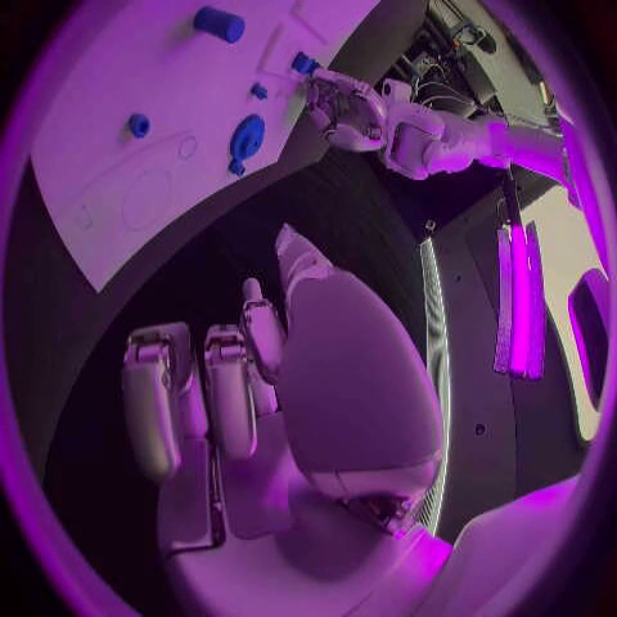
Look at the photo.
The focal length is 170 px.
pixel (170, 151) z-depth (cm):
12
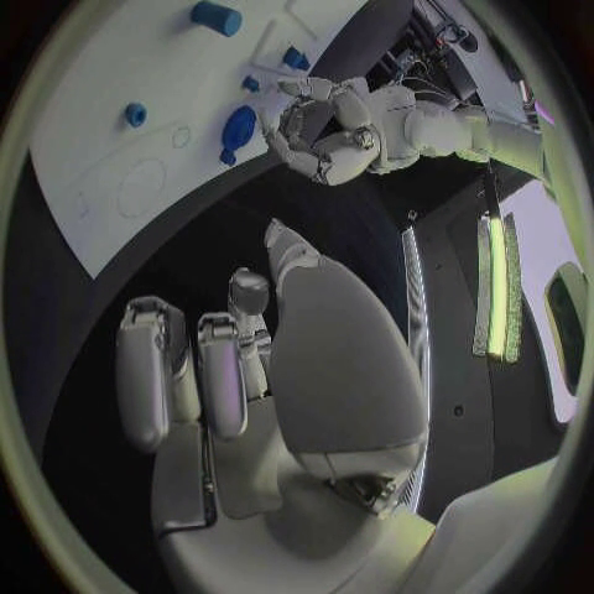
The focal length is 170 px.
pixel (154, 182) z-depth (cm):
14
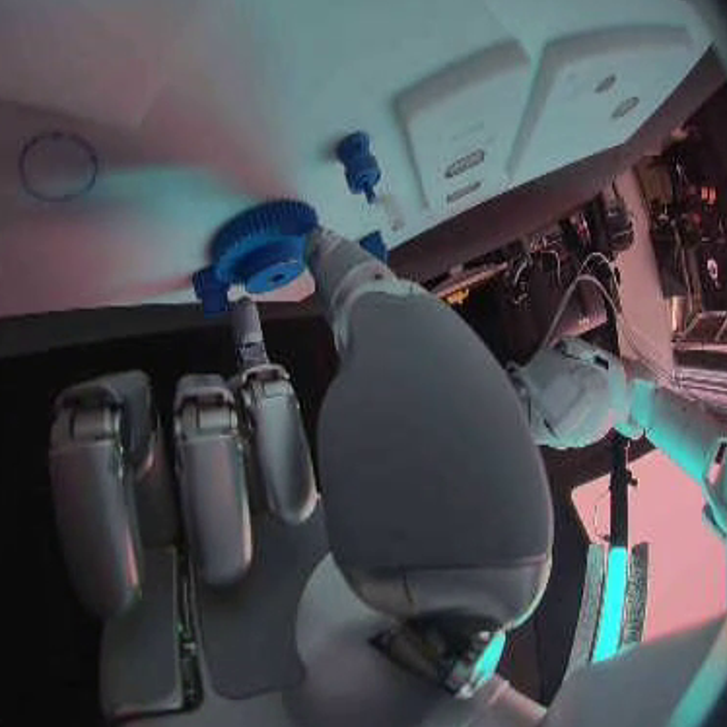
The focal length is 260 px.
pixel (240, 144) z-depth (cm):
7
